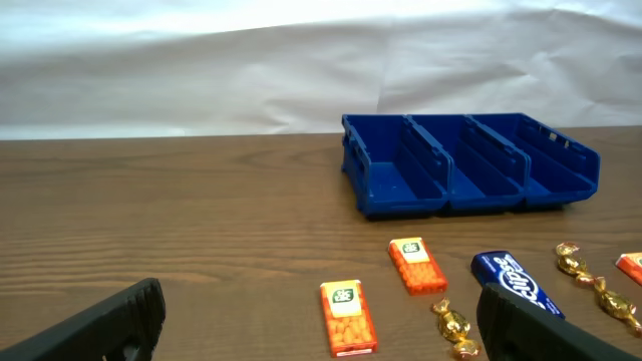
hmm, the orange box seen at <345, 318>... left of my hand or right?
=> Right.
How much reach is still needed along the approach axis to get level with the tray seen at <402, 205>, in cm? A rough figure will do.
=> 27 cm.
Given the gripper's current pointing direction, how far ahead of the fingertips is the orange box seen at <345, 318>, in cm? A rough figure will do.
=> 12 cm.
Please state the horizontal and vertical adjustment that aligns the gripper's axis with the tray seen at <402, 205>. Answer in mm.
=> Right: 88 mm, then down: 122 mm.
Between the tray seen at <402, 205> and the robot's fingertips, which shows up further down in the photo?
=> The robot's fingertips.
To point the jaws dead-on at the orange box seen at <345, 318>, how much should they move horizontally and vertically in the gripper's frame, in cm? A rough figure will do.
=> Right: 2 cm, then down: 15 cm.
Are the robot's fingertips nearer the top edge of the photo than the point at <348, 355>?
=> Yes.
